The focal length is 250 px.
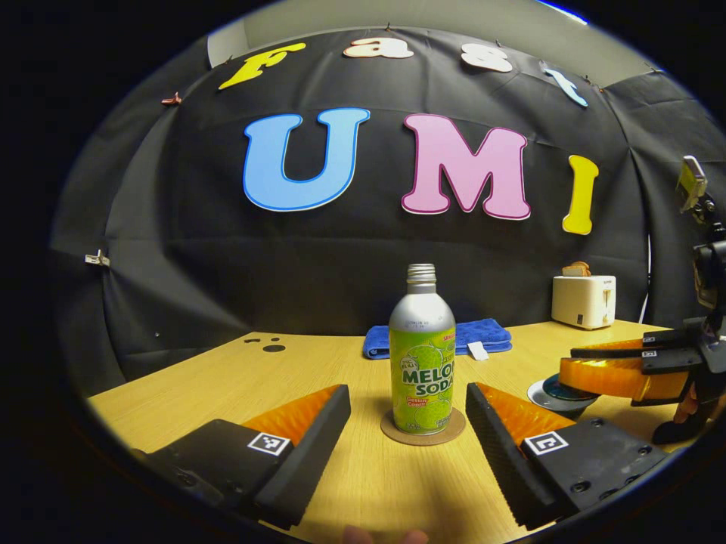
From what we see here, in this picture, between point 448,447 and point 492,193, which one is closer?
point 448,447

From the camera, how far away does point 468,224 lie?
0.48 m

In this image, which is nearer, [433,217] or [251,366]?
[251,366]

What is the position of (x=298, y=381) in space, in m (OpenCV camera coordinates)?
(-0.103, 0.181, 0.319)

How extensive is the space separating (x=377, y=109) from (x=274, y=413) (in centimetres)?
64.5

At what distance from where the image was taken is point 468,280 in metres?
0.49

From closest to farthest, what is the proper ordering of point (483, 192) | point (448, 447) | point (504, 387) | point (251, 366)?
point (448, 447)
point (504, 387)
point (251, 366)
point (483, 192)

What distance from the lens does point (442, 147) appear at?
0.46 meters

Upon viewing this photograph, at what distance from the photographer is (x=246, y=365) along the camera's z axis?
0.37 meters

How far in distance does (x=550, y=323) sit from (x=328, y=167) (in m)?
0.69

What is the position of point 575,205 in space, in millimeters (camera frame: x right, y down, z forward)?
(586, -225, 460)

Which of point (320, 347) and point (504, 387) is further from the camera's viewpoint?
point (320, 347)

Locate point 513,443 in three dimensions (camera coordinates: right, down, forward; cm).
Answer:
(5.2, 7.5, 5.5)

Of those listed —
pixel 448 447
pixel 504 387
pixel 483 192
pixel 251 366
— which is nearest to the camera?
pixel 448 447

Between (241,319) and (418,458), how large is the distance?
51.1 cm

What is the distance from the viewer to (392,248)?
493 mm

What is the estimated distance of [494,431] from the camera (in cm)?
7.1

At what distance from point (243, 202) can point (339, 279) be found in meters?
0.31

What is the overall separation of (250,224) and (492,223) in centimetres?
54.7

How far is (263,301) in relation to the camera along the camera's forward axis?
51.8 cm

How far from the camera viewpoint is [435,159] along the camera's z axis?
0.47 m

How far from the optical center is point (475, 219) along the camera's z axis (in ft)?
1.57

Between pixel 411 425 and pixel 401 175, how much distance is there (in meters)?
0.50
